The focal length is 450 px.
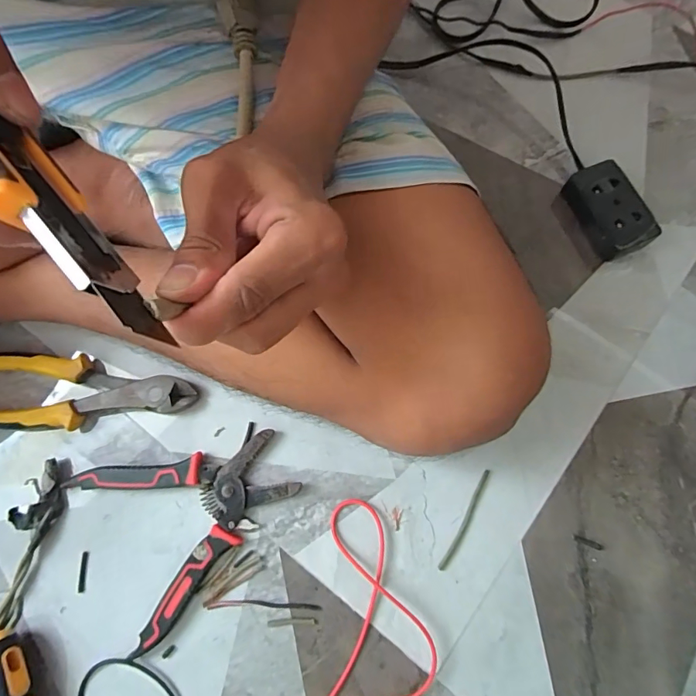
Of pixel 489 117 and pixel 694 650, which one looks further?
pixel 489 117

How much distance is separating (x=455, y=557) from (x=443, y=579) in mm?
17

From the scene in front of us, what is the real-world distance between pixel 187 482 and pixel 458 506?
7.92 inches

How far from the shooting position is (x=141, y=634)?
1.019ft

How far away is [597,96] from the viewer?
0.426 metres

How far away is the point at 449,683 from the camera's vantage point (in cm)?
30.8

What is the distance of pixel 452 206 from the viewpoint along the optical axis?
262 millimetres

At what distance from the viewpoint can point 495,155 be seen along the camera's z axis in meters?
0.410

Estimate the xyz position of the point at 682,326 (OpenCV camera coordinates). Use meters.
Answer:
(0.271, -0.017, 0.365)

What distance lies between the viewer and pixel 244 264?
0.559 ft

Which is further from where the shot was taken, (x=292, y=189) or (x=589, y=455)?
(x=589, y=455)

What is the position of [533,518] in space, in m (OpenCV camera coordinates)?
(0.136, 0.125, 0.331)

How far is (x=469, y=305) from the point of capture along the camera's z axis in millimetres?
236

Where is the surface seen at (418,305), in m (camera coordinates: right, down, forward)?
(0.038, -0.023, 0.241)

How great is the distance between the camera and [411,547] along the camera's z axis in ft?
1.080

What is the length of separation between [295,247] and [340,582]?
0.256 metres

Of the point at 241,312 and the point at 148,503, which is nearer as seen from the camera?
the point at 241,312

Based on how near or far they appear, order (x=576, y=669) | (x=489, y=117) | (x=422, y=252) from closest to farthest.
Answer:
1. (x=422, y=252)
2. (x=576, y=669)
3. (x=489, y=117)

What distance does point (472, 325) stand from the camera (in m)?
0.235

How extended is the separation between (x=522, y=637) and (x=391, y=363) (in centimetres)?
22.5

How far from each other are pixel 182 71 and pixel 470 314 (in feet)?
0.764

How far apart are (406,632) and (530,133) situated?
0.431 m

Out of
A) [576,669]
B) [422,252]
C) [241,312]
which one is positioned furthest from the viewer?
[576,669]
